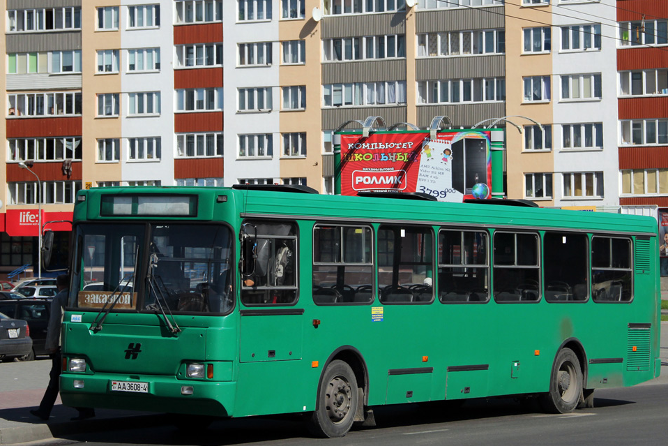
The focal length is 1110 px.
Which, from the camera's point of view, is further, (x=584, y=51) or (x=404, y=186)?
(x=584, y=51)

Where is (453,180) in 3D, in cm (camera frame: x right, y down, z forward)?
(466, -166, 4317)

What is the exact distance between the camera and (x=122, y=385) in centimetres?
1170

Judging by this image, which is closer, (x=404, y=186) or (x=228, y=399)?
(x=228, y=399)

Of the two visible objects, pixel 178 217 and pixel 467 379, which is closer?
pixel 178 217

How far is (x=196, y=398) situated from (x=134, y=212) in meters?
2.15

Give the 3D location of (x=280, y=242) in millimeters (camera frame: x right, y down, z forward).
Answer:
(-575, 211, 11974)

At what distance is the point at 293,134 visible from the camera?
68767 millimetres

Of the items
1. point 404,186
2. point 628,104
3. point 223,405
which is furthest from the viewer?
point 628,104

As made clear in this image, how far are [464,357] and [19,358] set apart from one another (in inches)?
567

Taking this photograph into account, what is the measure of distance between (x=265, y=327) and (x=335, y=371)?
4.03ft

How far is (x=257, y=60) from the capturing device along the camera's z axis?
69.1m

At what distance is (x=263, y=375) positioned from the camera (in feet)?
38.3

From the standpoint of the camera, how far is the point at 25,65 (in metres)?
73.4

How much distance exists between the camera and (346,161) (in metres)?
44.0

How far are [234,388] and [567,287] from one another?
6.47 m

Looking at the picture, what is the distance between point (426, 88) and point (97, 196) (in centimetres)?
5522

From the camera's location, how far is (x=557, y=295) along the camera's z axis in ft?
52.0

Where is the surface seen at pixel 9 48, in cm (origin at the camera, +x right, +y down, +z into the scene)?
(-2142, -1151, 7349)

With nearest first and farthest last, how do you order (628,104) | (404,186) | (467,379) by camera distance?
(467,379)
(404,186)
(628,104)

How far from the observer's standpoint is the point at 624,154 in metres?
64.1

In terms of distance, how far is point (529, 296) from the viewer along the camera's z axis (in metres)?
15.4

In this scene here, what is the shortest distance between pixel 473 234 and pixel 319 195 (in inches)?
109
